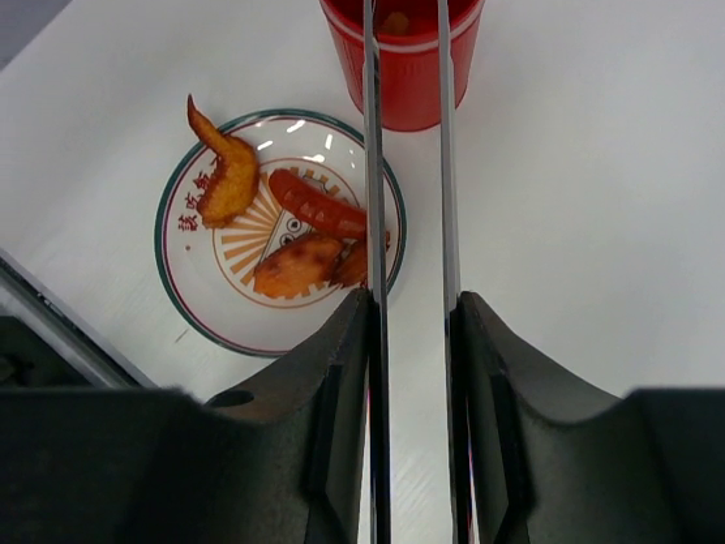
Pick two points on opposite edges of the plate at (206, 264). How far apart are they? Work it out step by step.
Actual size ≈ 19.4 cm
Edges: (233, 348), (280, 110)
Size in pixels = √((280 − 233)² + (348 − 110)²) = 243 px
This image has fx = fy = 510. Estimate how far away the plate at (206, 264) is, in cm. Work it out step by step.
Depth = focal length × actual size ÷ size in pixels = 510 × 19.4 ÷ 243 = 40.7 cm
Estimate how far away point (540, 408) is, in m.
0.065
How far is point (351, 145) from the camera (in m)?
0.417
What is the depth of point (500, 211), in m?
0.428
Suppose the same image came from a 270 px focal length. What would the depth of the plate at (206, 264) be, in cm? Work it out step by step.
Depth = focal length × actual size ÷ size in pixels = 270 × 19.4 ÷ 243 = 21.6 cm
